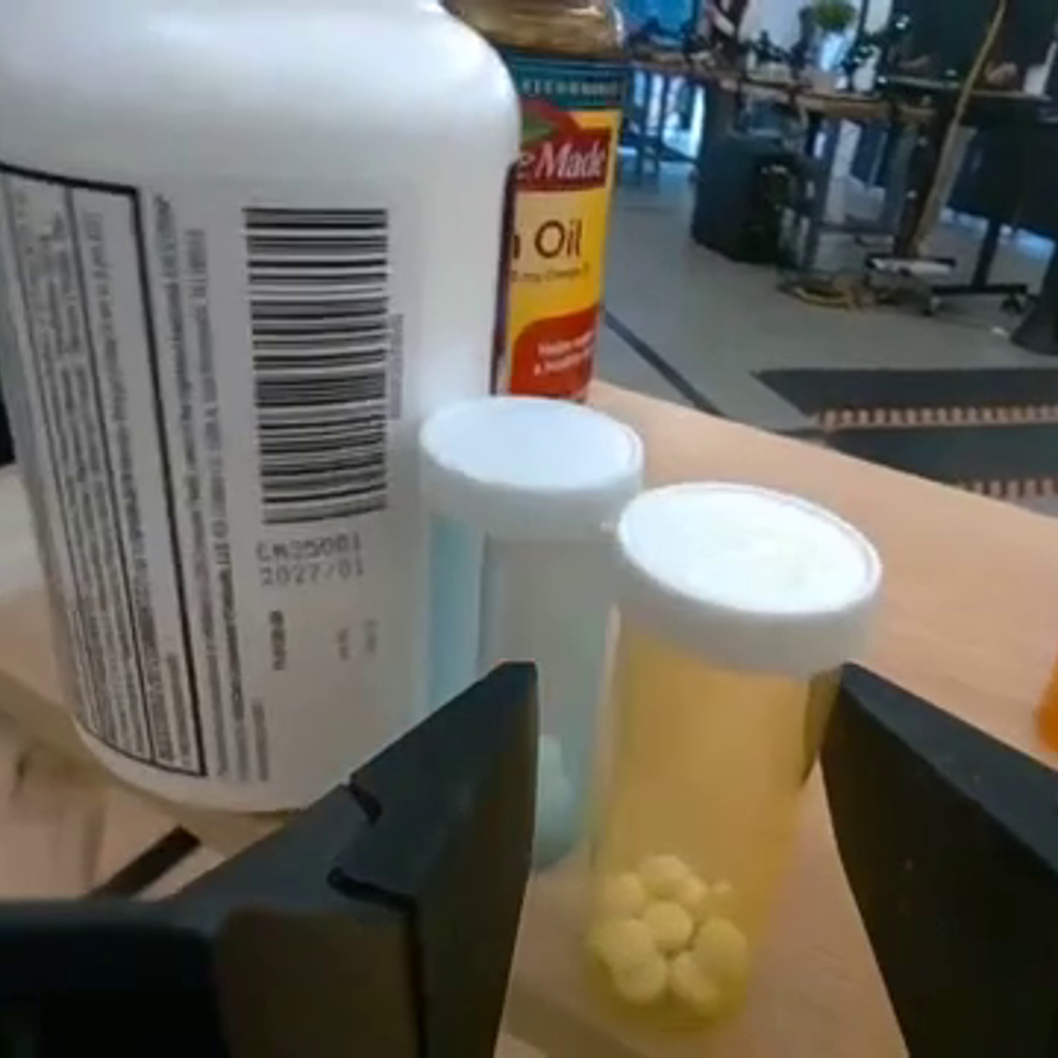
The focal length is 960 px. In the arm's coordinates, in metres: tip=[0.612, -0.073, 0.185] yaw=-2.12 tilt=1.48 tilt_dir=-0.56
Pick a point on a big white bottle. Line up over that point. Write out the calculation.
Big white bottle: pixel (239, 351)
Where the gripper would land: (651, 937)
Offset right in the image ≈ -0.053 m
Offset up in the image ≈ 0.010 m
Image right, in the arm's axes = (cos(yaw), sin(yaw)) = (cos(-2.12), sin(-2.12)) = (-0.522, -0.853)
Image up, in the arm's axes = (-sin(yaw), cos(yaw)) = (0.853, -0.522)
Move = offset right × image right + offset up × image up = -0.053 × (-0.522, -0.853) + 0.010 × (0.853, -0.522) = (0.036, 0.040) m
Target = tip + move = (0.612, -0.073) + (0.036, 0.040) = (0.648, -0.033) m
Distance to move = √(0.036² + 0.040²) = 0.054 m
Already lined up (within 0.02 m)? 0.054 ≥ 0.02, so no
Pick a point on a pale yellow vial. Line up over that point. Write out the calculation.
Pale yellow vial: pixel (727, 733)
Where the gripper would land: (651, 937)
Offset right in the image ≈ 0.002 m
Offset up in the image ≈ -0.014 m, after correcting for the viewing angle (in raw pixels, the point is above the landing spot)
Image right, in the arm's axes = (cos(yaw), sin(yaw)) = (cos(-2.12), sin(-2.12)) = (-0.522, -0.853)
Image up, in the arm's axes = (-sin(yaw), cos(yaw)) = (0.853, -0.522)
Move = offset right × image right + offset up × image up = 0.002 × (-0.522, -0.853) + (-0.014) × (0.853, -0.522) = (-0.013, 0.006) m
Target = tip + move = (0.612, -0.073) + (-0.013, 0.006) = (0.599, -0.067) m
Distance to move = √((-0.013)² + 0.006²) = 0.014 m
Already lined up (within 0.02 m)? 0.014 < 0.02, so yes
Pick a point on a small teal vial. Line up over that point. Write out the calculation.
Small teal vial: pixel (518, 589)
Where the gripper would land: (651, 937)
Offset right in the image ≈ -0.021 m
Offset up in the image ≈ 0.005 m
Image right, in the arm's axes = (cos(yaw), sin(yaw)) = (cos(-2.12), sin(-2.12)) = (-0.522, -0.853)
Image up, in the arm's axes = (-sin(yaw), cos(yaw)) = (0.853, -0.522)
Move = offset right × image right + offset up × image up = -0.021 × (-0.522, -0.853) + 0.005 × (0.853, -0.522) = (0.015, 0.015) m
Target = tip + move = (0.612, -0.073) + (0.015, 0.015) = (0.627, -0.058) m
Distance to move = √(0.015² + 0.015²) = 0.021 m
Already lined up (within 0.02 m)? 0.021 ≥ 0.02, so no
